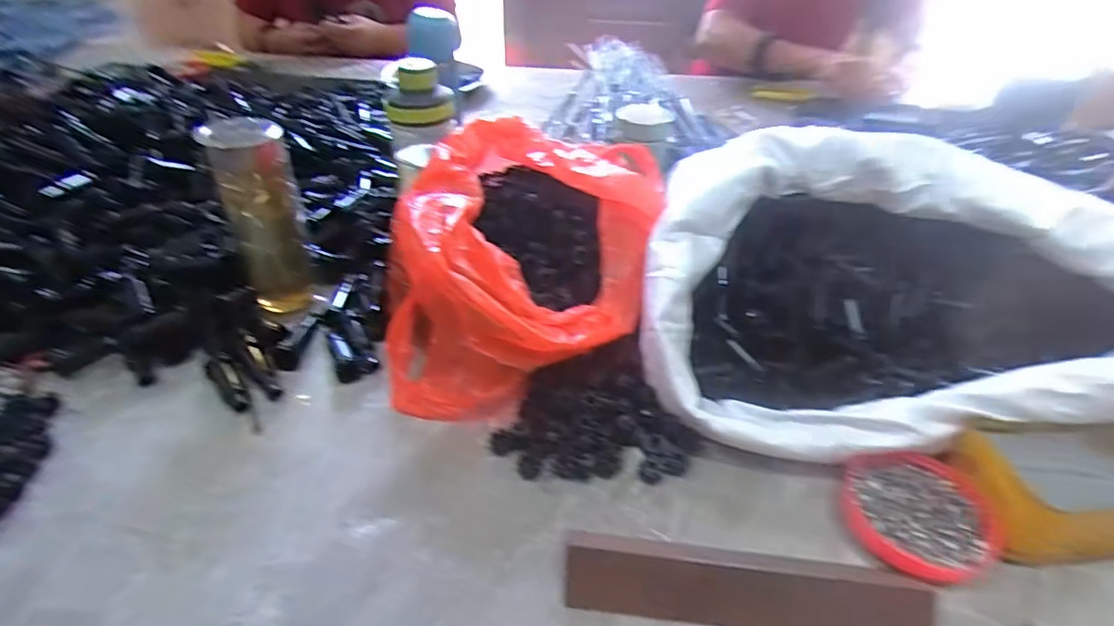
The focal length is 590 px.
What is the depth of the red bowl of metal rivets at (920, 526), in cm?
39.6
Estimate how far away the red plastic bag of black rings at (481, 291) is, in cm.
54.3
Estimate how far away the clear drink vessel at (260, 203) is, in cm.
51.5
